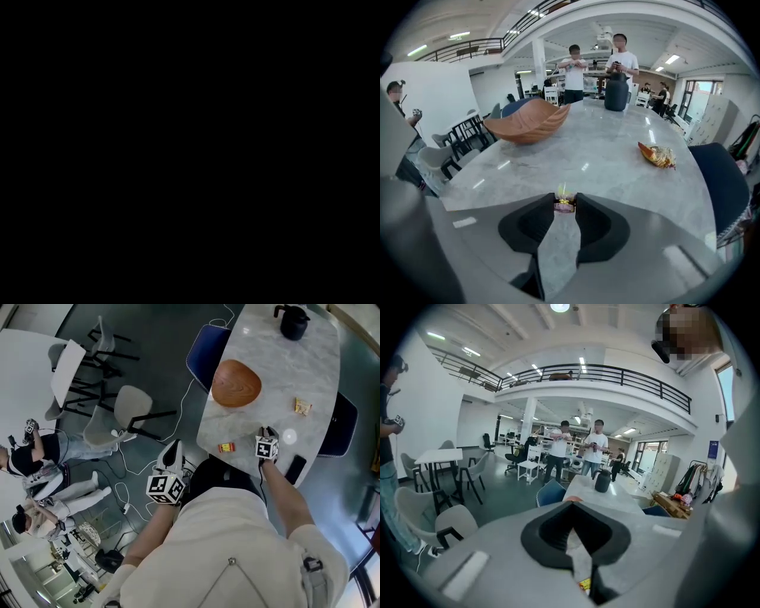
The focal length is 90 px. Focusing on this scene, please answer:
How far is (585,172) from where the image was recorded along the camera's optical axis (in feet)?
0.579

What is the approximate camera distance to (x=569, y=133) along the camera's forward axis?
294 mm

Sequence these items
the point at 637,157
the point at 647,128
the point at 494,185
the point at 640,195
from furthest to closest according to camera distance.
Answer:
the point at 647,128, the point at 637,157, the point at 494,185, the point at 640,195

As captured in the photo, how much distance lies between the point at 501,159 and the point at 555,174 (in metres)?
0.153

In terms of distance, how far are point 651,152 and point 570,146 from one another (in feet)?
0.632

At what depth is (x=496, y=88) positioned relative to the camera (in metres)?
3.528

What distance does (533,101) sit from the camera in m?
0.319

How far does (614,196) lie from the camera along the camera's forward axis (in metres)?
0.135

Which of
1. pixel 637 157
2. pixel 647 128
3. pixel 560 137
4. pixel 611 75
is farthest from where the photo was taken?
pixel 611 75

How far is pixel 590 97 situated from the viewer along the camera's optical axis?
6.526 ft

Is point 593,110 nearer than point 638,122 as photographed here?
No

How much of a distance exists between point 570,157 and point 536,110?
0.795ft

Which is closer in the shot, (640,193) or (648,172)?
(640,193)

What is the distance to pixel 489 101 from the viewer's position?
3.519 metres

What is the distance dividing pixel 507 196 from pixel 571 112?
0.470m

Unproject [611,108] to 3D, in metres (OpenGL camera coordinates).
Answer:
(0.246, 0.252, -0.490)

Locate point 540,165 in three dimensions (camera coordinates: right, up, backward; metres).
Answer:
(-0.063, -0.030, -0.193)

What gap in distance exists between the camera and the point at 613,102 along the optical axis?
0.454 metres

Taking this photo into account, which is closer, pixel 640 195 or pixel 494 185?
pixel 640 195

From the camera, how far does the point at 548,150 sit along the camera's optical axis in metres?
0.232

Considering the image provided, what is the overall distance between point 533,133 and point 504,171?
0.109 meters

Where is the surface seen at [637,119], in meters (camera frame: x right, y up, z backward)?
(0.338, 0.157, -0.388)

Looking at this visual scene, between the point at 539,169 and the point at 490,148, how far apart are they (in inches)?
8.49
